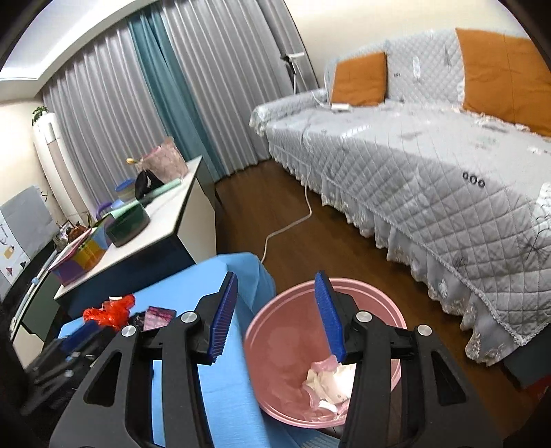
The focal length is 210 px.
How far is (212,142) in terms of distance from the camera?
6.610 ft

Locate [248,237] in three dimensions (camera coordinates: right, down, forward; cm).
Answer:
(-14.2, 5.9, 110.5)

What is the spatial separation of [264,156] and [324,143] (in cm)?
162.5

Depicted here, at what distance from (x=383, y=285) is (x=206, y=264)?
52.7cm

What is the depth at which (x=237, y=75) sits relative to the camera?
175.4 cm

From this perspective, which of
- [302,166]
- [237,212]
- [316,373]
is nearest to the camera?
[316,373]

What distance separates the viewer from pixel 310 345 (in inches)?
16.45

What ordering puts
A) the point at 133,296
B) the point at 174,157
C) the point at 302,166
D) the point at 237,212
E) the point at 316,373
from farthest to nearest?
1. the point at 237,212
2. the point at 302,166
3. the point at 174,157
4. the point at 316,373
5. the point at 133,296

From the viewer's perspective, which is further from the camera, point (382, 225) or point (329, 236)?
point (329, 236)

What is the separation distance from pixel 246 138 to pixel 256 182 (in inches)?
26.84

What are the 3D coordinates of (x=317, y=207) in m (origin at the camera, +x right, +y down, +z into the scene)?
(0.225, -0.101, 1.116)

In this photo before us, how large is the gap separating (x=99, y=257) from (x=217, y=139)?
1.853 meters

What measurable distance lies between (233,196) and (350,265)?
117.8 centimetres

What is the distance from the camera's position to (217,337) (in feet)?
0.242

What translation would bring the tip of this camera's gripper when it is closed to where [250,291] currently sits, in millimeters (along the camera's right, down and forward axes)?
(-59, 113, 335)

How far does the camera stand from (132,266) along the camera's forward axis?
41.9cm

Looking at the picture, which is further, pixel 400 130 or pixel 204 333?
pixel 400 130

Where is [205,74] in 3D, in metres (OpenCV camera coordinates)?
(-0.717, -1.539, 1.659)

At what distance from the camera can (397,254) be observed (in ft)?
1.826

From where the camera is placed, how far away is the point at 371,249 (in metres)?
0.736

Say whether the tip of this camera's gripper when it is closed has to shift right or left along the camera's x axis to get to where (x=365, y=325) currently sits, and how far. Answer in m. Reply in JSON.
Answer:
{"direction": "right", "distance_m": 0.033}

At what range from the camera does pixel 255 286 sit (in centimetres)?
49.1

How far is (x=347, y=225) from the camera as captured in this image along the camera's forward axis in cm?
90.3

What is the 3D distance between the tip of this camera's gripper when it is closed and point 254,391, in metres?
0.188

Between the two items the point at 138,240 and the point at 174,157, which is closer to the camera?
the point at 138,240

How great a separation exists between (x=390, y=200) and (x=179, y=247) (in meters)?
0.532

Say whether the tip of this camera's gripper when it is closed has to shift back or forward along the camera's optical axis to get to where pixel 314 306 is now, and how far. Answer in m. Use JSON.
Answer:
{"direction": "forward", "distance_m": 0.243}
